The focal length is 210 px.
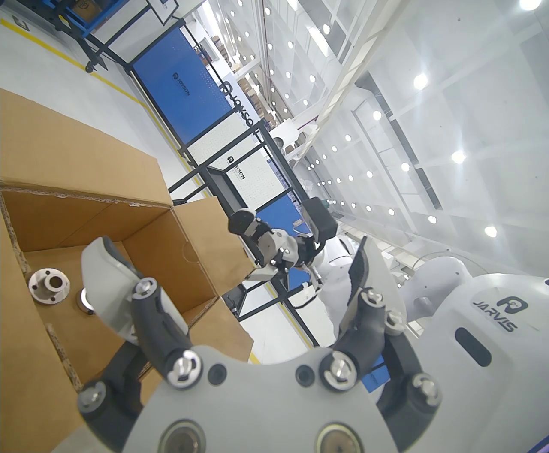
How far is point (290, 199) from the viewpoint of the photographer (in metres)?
3.04

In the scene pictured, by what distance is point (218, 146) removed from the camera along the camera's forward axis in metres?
3.01

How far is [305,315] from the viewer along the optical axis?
10.691 feet

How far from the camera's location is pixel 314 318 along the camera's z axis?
325.8 cm

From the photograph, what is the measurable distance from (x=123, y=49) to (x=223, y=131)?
1.71 m

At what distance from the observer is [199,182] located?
301.5 centimetres

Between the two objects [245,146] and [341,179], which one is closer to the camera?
[245,146]

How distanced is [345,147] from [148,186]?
6.33m

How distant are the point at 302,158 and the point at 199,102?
12.840 ft

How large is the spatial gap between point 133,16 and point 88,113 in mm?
1676

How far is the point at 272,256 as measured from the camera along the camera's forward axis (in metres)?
0.35

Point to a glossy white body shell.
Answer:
(445, 282)

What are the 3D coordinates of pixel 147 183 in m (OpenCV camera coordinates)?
(-0.225, -0.091, 0.396)

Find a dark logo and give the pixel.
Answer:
(500, 313)

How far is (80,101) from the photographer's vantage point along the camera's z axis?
1553 mm

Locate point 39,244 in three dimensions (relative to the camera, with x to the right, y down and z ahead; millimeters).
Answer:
(-336, 22, 287)

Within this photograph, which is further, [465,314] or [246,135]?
[246,135]

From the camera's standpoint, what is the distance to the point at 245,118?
9.748 feet
